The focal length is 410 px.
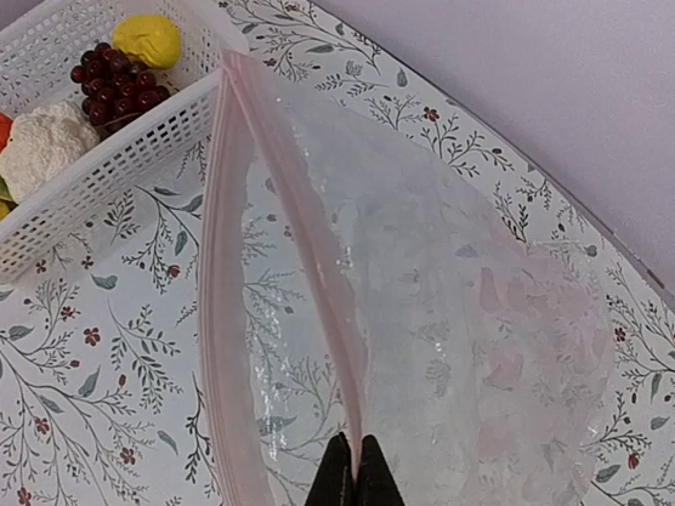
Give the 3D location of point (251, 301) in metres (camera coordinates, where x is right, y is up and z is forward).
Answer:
(-0.069, -0.039, 0.329)

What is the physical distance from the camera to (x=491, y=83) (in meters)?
0.389

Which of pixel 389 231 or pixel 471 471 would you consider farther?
pixel 389 231

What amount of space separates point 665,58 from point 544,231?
0.201 metres

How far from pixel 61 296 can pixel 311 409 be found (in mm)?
243

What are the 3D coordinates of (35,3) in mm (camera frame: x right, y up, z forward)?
(-535, 431, 498)

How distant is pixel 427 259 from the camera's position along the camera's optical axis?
0.348 metres

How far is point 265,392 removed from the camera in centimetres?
30.4

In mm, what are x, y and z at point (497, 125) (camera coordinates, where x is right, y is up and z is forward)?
(178, 142, 424)

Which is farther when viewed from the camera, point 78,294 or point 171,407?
point 78,294

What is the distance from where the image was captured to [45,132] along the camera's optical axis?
0.290 meters

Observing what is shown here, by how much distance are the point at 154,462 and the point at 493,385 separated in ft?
0.912

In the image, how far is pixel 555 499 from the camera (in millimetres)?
277

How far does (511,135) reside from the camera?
0.418 meters

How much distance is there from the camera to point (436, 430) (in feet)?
0.963

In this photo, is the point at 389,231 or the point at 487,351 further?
the point at 389,231

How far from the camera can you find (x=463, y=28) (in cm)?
36.4

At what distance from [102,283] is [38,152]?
5.12 inches

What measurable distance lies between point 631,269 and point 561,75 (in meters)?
0.215

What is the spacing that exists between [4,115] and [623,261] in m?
0.679

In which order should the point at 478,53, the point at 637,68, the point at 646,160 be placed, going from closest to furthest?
the point at 637,68, the point at 646,160, the point at 478,53

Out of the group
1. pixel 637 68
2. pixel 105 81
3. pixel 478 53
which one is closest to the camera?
pixel 637 68

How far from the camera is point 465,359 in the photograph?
0.317 metres
